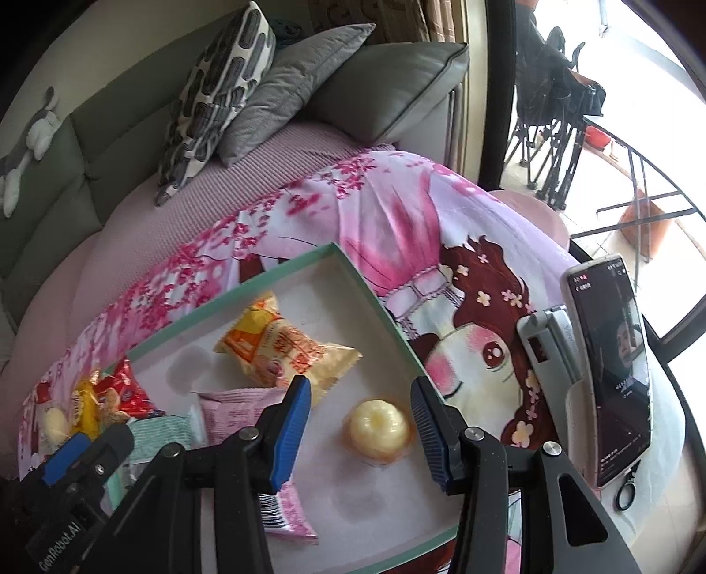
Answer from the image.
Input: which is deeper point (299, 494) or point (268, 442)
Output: point (299, 494)
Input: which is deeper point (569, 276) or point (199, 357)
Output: point (199, 357)
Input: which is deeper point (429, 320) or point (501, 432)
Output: point (429, 320)
